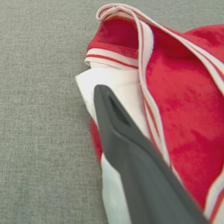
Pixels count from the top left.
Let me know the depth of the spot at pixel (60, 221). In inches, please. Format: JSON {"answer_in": 5.6}
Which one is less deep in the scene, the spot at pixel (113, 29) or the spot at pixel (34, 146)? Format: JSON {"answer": "spot at pixel (34, 146)"}
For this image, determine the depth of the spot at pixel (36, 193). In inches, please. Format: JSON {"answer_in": 5.8}
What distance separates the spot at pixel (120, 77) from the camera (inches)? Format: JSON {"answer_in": 6.9}
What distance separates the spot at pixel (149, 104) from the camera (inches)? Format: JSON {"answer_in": 6.3}
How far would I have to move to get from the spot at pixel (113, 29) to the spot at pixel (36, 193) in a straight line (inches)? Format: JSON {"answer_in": 5.1}
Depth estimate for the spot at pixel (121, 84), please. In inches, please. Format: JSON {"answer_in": 6.8}
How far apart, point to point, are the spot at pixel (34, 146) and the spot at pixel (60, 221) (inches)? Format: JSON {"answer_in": 1.8}
